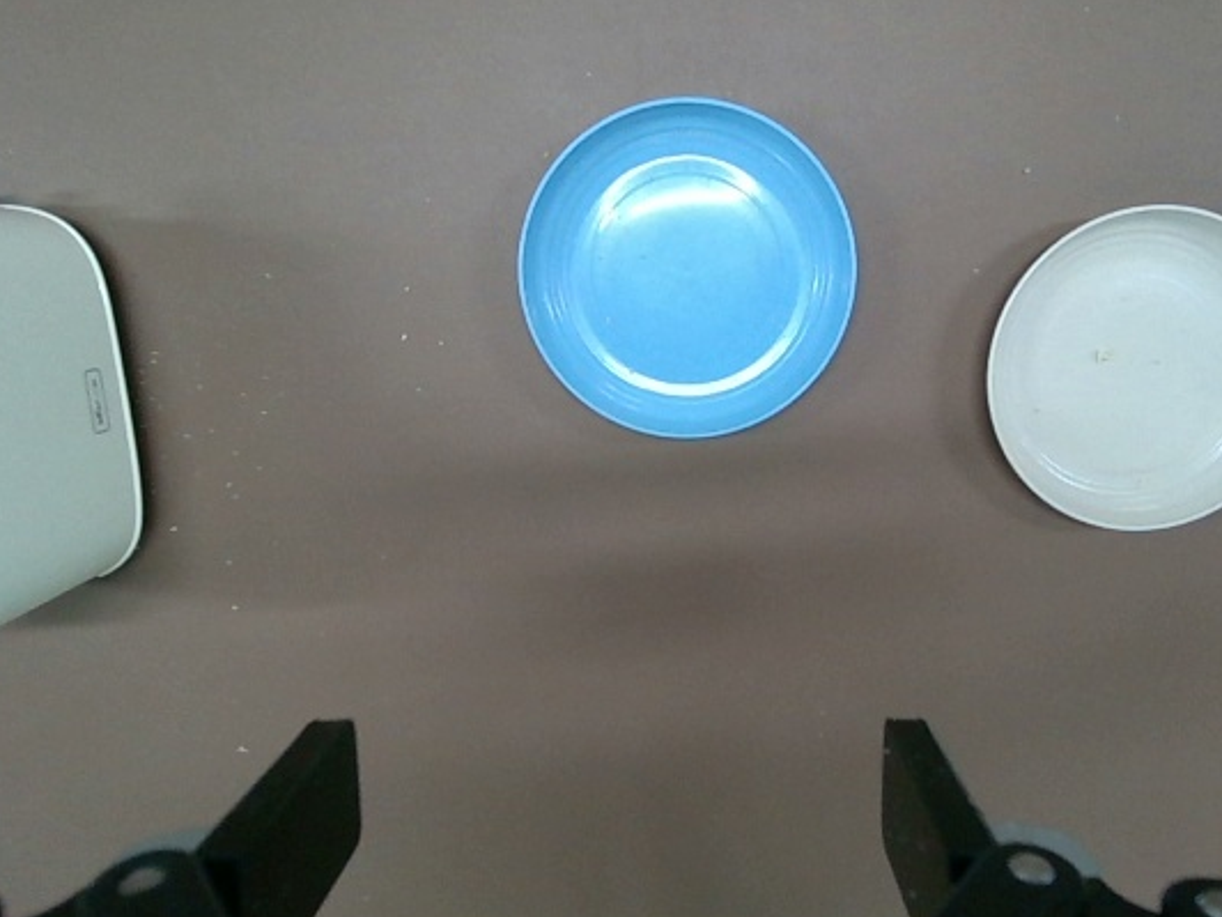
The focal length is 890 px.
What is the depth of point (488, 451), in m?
0.567
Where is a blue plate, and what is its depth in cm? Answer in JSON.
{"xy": [690, 267], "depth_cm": 54.2}
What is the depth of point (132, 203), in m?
0.541
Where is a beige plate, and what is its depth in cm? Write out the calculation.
Pixel: (1149, 364)
Edges: (1149, 205), (1149, 529)
Size in the image = 529 - 205 = 324 px
True size ≈ 20.0 cm
Distance from the camera = focal length * true size / size in the image = 890 * 20.0 / 324 = 54.9 cm
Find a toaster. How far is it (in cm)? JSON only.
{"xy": [19, 417], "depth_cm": 45.5}
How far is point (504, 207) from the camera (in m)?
0.543
